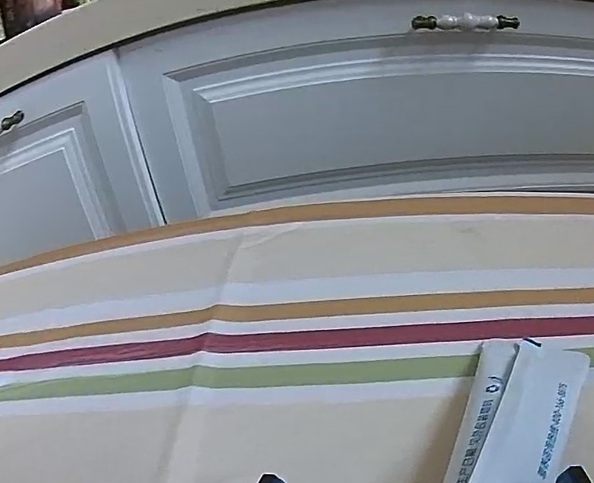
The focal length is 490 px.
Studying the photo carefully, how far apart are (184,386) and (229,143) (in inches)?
17.33

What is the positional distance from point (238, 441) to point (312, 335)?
59 mm

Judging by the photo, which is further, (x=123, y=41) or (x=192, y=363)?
(x=123, y=41)

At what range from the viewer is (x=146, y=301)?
25.6 centimetres

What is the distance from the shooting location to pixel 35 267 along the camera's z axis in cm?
33.1

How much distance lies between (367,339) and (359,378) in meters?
0.022

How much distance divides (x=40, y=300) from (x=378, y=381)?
23.0cm

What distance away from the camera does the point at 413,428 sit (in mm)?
154

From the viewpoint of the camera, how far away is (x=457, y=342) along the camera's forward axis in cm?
18.6

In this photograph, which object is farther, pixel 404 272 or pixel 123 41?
pixel 123 41

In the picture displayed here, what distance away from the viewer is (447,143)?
1.912 feet

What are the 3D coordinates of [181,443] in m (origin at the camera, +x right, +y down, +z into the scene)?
(-0.046, 0.072, 0.169)

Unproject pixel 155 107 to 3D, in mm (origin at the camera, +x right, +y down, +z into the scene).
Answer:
(-176, -168, 569)

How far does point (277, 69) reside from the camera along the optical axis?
1.786ft

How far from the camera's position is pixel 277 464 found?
0.503ft

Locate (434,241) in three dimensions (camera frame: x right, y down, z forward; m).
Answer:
(0.072, -0.001, 0.252)

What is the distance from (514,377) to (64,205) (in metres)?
0.623

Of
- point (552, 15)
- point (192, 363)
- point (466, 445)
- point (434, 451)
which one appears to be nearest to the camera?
point (466, 445)

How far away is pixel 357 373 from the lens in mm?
182

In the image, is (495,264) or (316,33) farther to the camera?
(316,33)

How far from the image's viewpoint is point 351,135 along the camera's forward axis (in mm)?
583

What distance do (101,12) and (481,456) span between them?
57.1 centimetres

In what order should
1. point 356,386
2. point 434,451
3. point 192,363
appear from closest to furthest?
1. point 434,451
2. point 356,386
3. point 192,363
